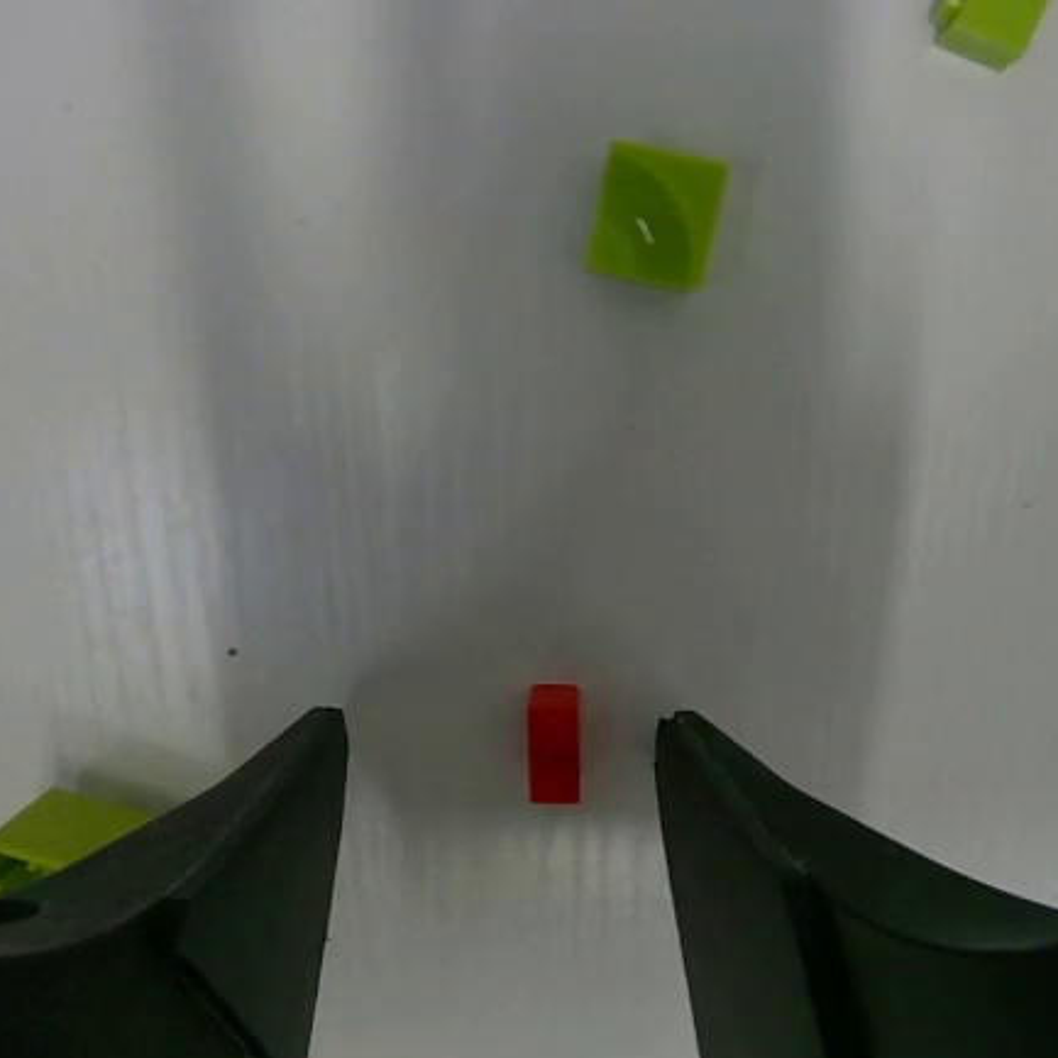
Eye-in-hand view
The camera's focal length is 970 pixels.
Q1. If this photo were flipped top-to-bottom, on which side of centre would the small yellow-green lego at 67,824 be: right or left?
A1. left

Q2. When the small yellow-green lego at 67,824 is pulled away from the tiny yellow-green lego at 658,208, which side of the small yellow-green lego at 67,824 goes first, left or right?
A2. left

